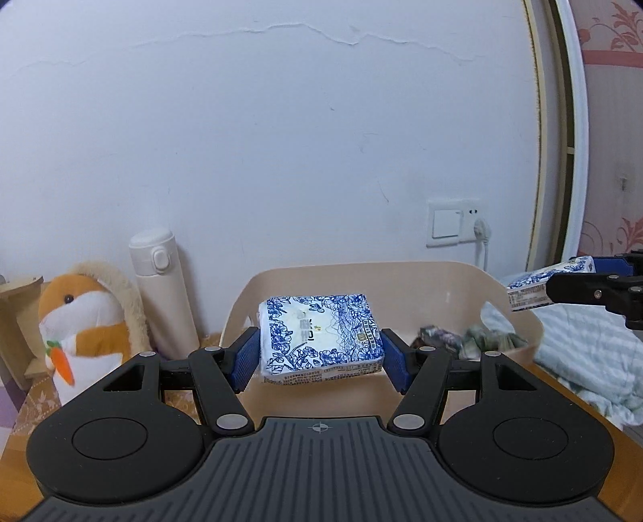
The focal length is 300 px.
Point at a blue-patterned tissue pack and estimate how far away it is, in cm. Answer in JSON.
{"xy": [318, 337], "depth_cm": 13.1}
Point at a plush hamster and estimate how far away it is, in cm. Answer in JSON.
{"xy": [90, 310], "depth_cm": 24.5}
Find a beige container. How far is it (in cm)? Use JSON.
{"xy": [445, 294], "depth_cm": 40.7}
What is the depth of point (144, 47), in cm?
29.0
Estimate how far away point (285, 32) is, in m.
0.349
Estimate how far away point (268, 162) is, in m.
0.415
